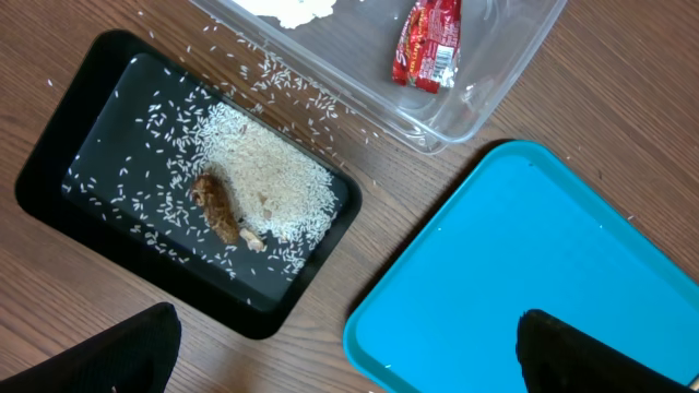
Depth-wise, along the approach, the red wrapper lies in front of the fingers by 279 mm.
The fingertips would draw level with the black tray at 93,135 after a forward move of 260 mm.
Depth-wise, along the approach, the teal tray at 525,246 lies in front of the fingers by 253 mm.
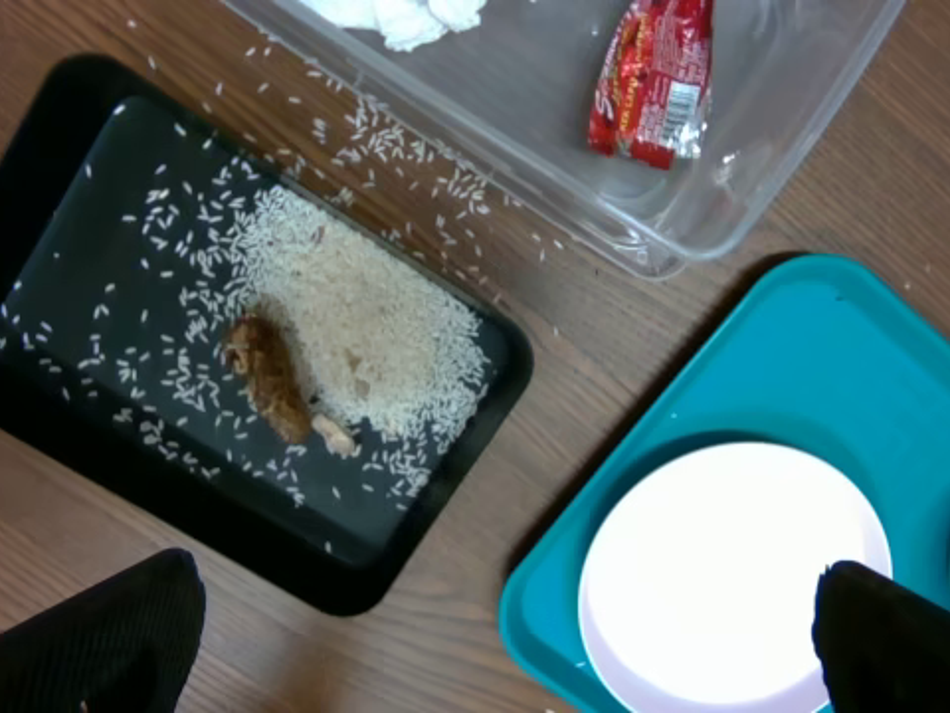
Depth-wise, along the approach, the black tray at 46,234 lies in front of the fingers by 265 mm.
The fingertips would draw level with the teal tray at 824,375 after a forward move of 266 mm.
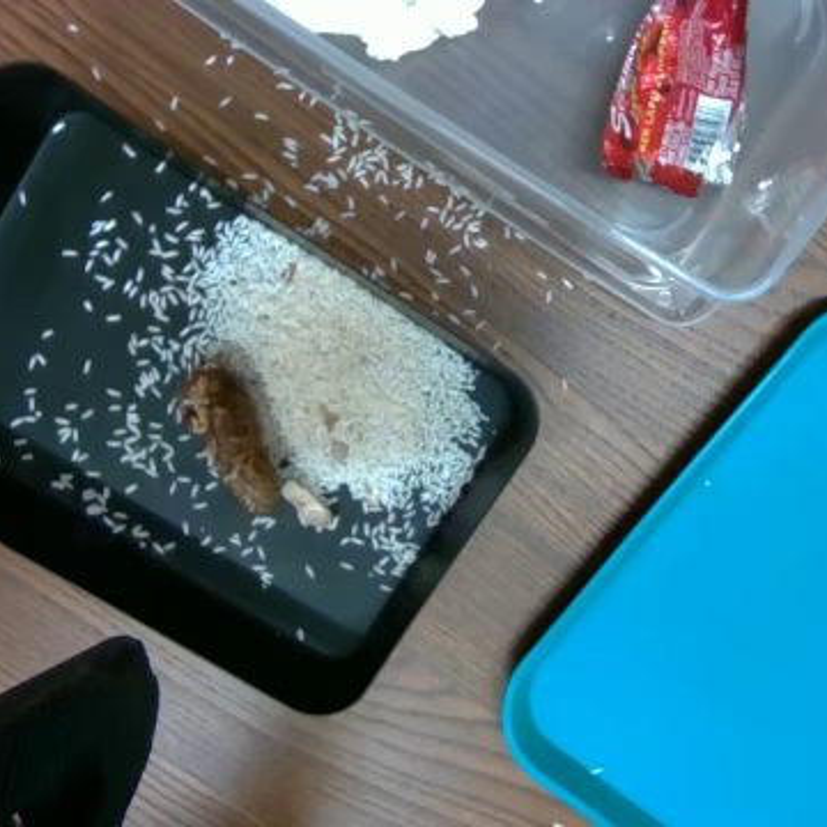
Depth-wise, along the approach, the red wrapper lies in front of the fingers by 279 mm.
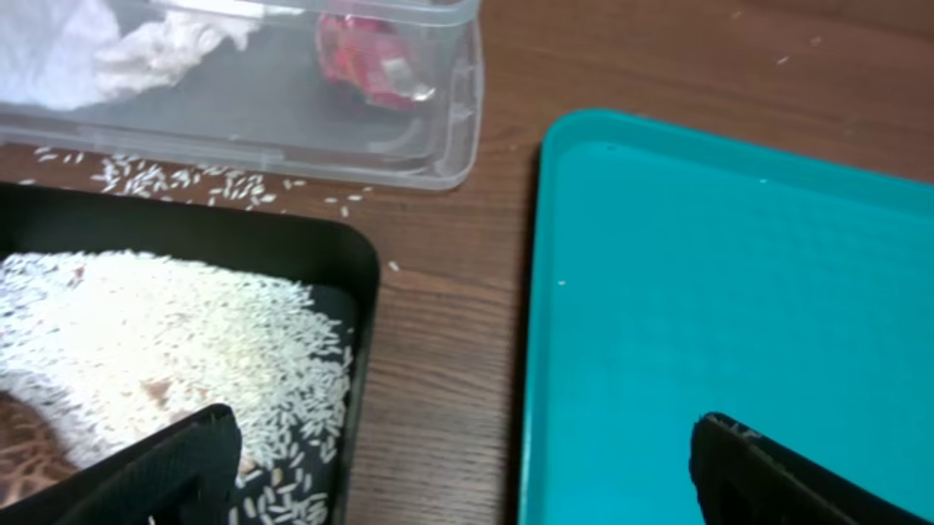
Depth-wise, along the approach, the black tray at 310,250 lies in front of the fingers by 120 mm.
